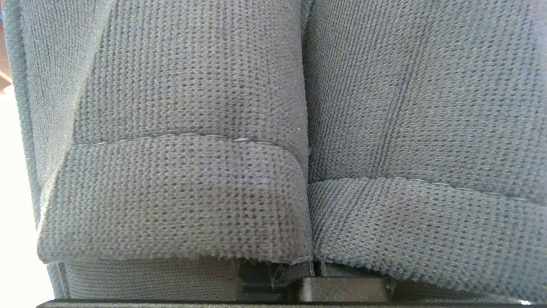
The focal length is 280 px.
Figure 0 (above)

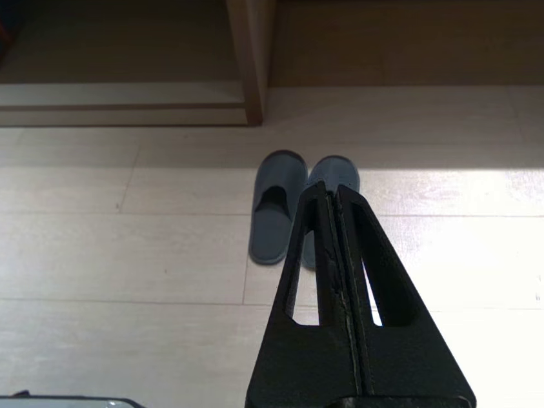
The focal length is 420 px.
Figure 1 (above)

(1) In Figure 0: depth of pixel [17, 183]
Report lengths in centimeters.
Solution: 74.5
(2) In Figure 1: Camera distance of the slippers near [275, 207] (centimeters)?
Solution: 85.4
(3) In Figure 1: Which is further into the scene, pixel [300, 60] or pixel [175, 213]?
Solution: pixel [300, 60]
